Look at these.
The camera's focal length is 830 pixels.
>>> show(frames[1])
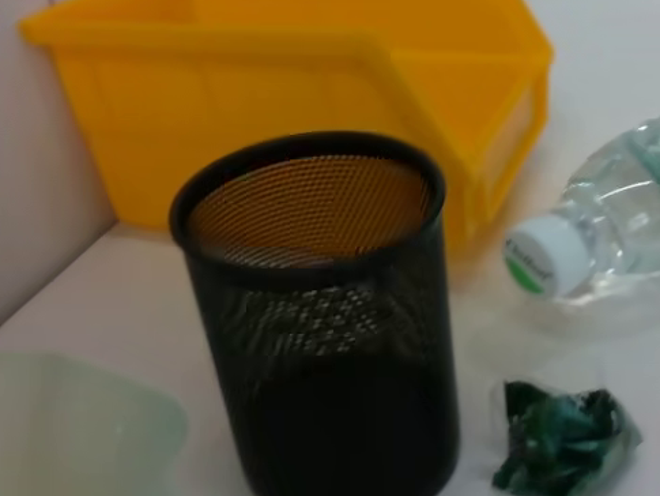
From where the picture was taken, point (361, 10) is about 44.8 cm away.
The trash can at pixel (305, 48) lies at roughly 32.8 cm from the camera.
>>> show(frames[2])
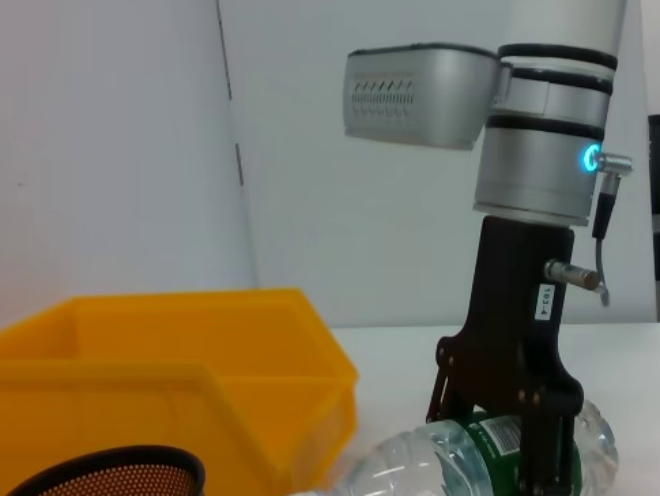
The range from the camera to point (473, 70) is 35.6 cm.
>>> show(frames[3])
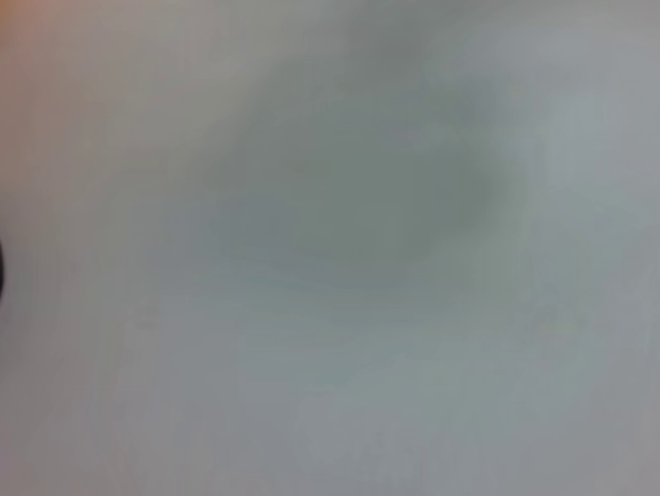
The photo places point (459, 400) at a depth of 22.6 cm.
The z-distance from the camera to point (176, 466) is 22.7 cm.
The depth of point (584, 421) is 21.9 cm.
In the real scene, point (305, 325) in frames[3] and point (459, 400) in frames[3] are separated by 4.9 cm, point to point.
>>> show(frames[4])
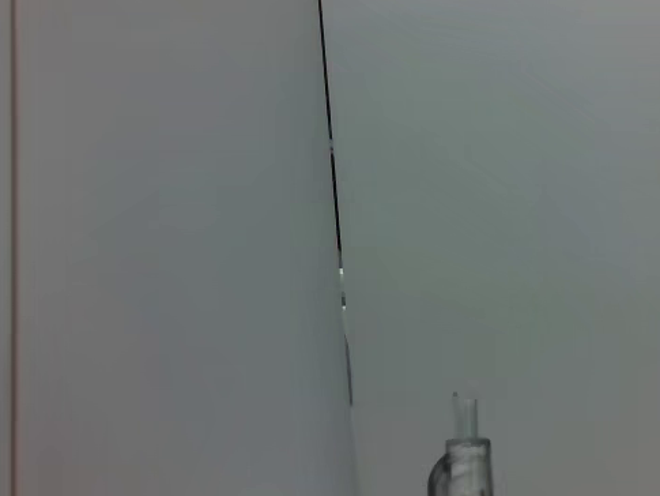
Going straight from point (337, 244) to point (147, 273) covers 29.1 cm.
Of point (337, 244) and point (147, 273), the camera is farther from point (337, 244).
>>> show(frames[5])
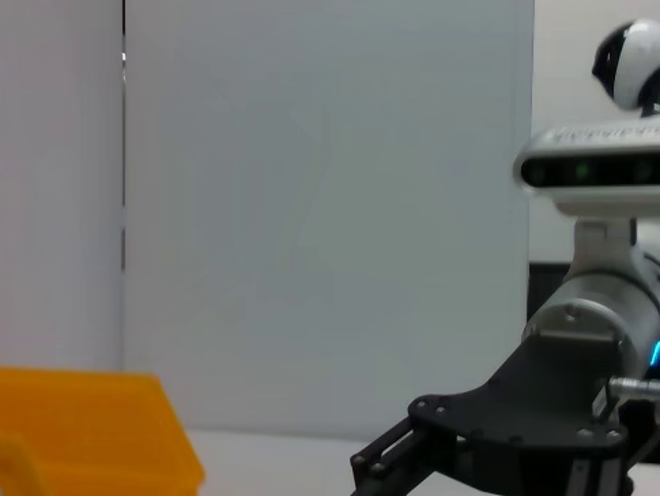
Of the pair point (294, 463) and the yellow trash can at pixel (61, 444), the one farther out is point (294, 463).
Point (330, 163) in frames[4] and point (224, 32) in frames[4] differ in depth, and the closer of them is point (224, 32) in frames[4].
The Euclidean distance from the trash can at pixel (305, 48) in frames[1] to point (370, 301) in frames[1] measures 14.0 cm.
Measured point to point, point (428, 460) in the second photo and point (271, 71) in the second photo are 53.3 cm apart.
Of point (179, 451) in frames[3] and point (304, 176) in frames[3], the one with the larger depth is point (304, 176) in frames[3].
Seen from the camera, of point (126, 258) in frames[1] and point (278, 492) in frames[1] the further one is point (126, 258) in frames[1].
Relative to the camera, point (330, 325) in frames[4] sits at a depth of 76.3 cm.
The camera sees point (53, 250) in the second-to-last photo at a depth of 46.7 cm.
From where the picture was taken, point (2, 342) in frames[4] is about 42.8 cm away.
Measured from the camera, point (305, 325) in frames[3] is 24.3 cm away.
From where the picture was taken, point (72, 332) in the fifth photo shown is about 75.7 cm away.
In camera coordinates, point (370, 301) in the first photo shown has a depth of 22.7 cm.
